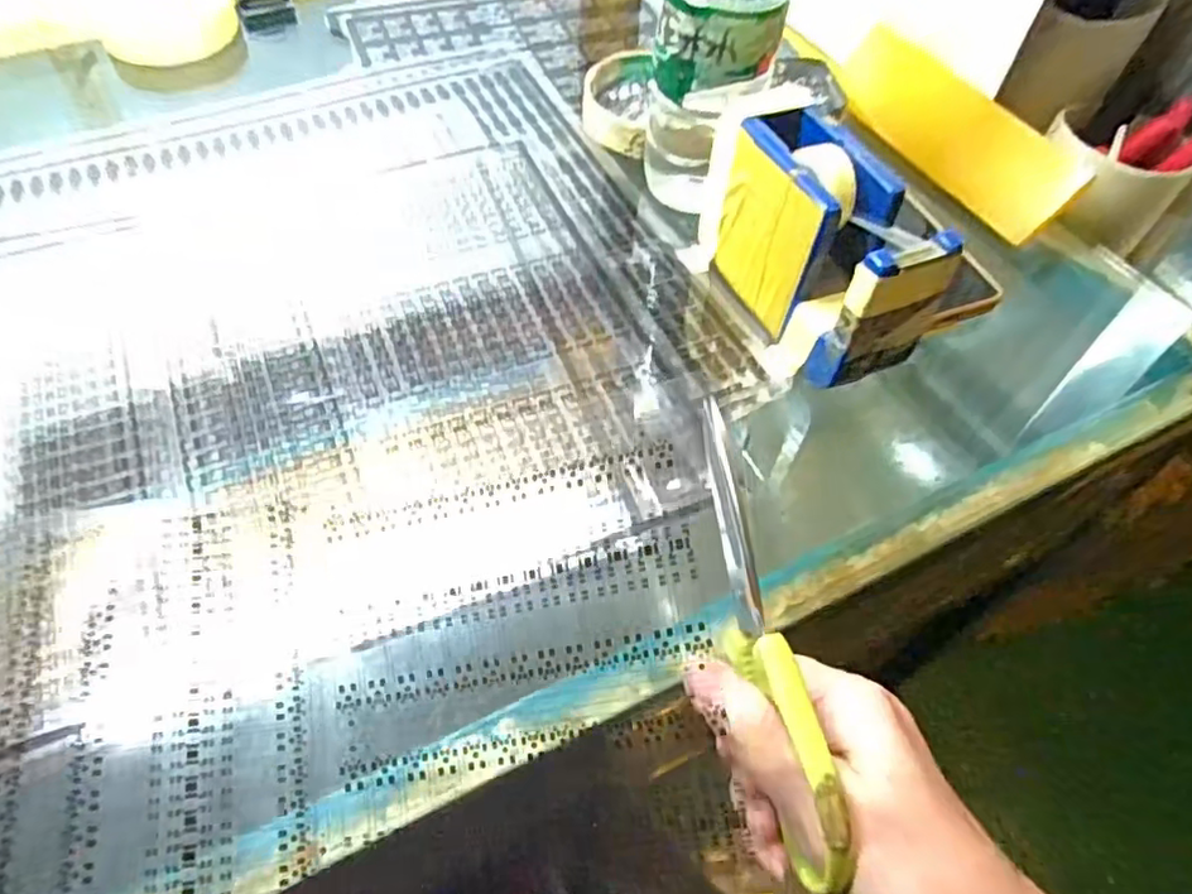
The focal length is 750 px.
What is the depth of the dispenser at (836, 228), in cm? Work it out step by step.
Edge pixels: (736, 131), (935, 325)
Real span: about 13.6 cm
Span in pixels = sqrt((935 - 736)^2 + (325 - 131)^2) = 278 px
Distance from the camera = focal length * real span / span in pixels = 750 * 13.6 / 278 = 36.7 cm
